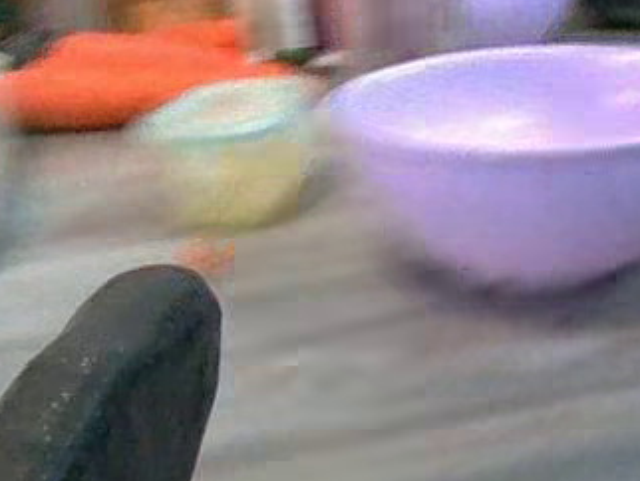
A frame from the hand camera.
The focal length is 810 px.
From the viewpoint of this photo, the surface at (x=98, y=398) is 7.1 cm away.
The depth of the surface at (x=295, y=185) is 36.5 cm.
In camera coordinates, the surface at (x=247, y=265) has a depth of 31.5 cm.
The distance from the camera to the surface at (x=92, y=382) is 7.3 cm.
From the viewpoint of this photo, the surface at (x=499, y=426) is 20.5 cm away.
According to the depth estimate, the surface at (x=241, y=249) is 32.9 cm from the camera.
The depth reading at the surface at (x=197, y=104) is 37.5 cm.
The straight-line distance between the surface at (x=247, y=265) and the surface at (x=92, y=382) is 24.1 cm.
